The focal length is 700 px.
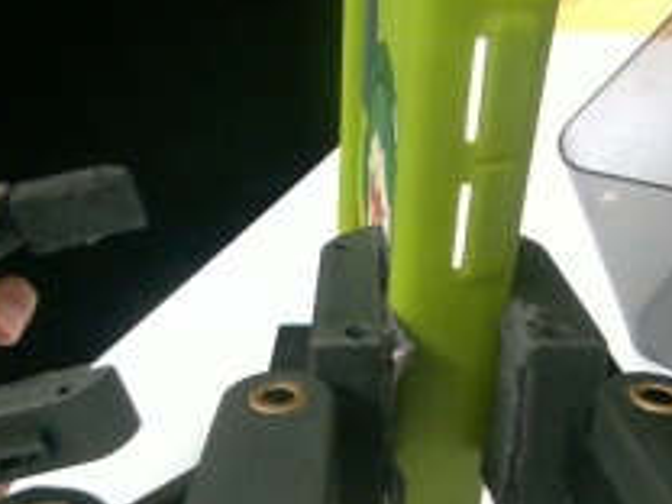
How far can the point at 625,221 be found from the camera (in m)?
0.211

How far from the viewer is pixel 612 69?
41.6 cm

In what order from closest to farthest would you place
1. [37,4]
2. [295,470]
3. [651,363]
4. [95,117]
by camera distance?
[295,470]
[651,363]
[37,4]
[95,117]

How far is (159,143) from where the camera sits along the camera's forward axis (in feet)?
3.134

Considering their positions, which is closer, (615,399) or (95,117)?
(615,399)

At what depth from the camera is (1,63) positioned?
79.4 cm

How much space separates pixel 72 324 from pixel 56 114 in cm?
32.0

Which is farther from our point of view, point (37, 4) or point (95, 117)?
point (95, 117)

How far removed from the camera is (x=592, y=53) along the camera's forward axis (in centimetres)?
43.6

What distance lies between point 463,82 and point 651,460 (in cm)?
4.0

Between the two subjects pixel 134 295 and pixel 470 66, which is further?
pixel 134 295

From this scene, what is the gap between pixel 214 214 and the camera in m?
1.060

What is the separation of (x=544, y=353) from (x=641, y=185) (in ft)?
0.454

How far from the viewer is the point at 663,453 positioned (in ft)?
0.203

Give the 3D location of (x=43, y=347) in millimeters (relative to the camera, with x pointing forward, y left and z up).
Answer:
(1008, 414, -135)

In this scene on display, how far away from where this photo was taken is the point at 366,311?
8.1cm

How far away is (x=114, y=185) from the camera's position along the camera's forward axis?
0.244 m

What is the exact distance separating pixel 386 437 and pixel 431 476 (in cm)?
1.5

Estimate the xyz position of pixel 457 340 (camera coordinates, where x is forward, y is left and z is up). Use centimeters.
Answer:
(8.2, -1.4, -1.0)

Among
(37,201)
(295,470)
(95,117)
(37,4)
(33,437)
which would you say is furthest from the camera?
(95,117)

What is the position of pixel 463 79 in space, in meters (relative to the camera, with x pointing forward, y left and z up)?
(0.070, -0.013, 0.017)

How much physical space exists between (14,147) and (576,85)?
2.179 feet
